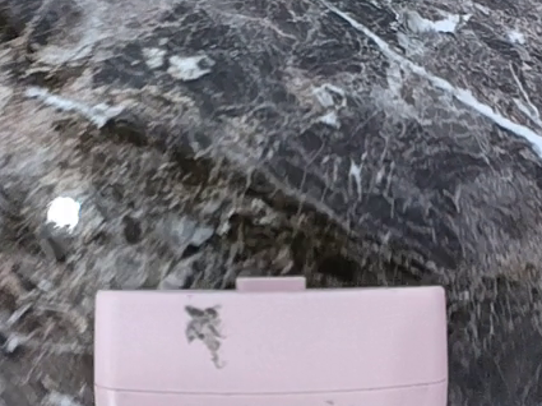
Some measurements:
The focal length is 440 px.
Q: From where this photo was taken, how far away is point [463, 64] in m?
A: 0.16 metres
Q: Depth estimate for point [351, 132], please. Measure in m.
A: 0.15 metres
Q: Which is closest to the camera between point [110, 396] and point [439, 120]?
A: point [110, 396]
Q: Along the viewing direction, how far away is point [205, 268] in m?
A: 0.14 metres
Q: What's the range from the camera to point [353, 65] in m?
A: 0.16 metres
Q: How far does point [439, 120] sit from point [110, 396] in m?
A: 0.14 metres
